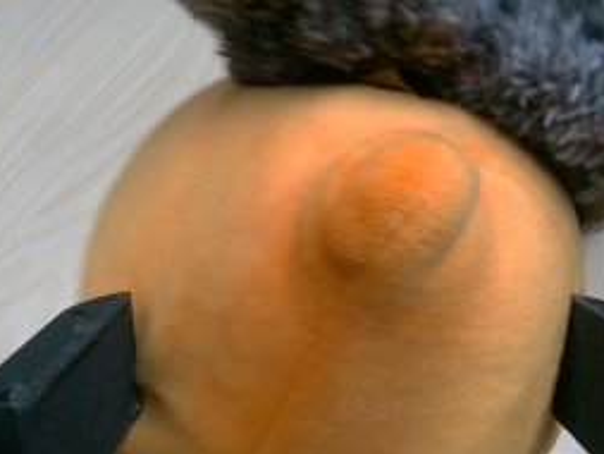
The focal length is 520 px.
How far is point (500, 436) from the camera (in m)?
0.083
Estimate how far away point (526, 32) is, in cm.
8.7
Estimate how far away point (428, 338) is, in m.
0.076
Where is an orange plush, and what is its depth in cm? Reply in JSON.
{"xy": [335, 242], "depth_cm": 7.2}
